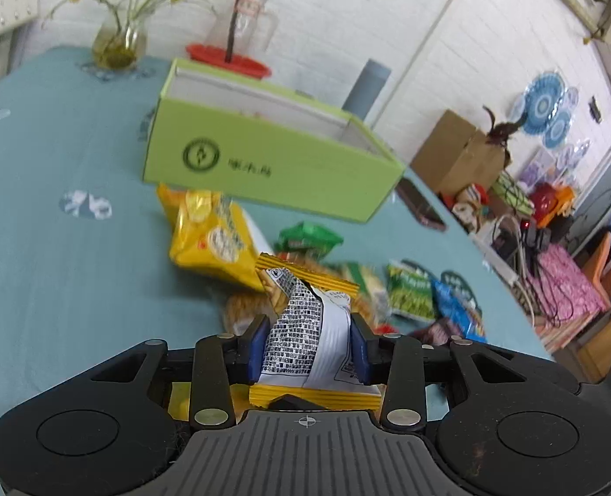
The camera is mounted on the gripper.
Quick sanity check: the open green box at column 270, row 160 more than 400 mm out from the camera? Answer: No
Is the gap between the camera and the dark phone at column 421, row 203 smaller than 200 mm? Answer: No
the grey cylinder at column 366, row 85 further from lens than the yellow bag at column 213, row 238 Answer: Yes
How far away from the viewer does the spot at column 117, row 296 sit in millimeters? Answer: Approx. 195 mm
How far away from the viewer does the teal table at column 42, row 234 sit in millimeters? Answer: Approx. 190 mm
